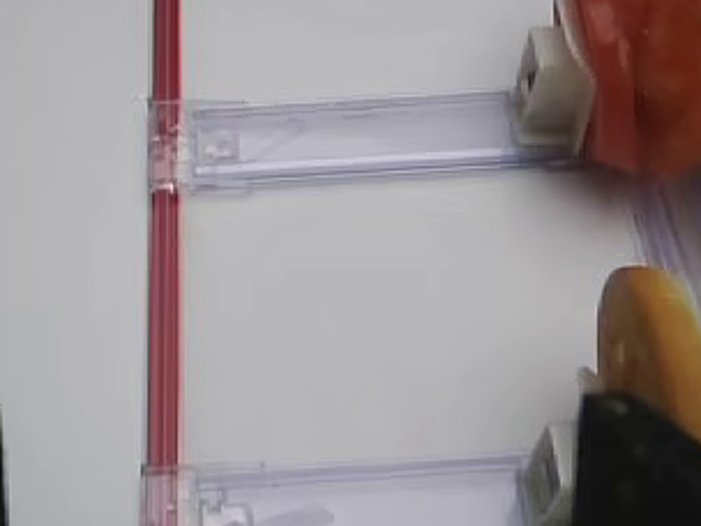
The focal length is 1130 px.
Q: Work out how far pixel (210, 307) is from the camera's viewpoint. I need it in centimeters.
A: 36.4 cm.
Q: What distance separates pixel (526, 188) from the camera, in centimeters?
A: 38.9 cm.
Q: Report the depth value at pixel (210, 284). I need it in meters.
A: 0.368 m.
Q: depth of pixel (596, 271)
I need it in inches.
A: 14.7 in.
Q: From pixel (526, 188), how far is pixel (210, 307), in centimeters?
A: 11.6 cm.
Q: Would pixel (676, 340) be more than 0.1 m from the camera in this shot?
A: Yep.
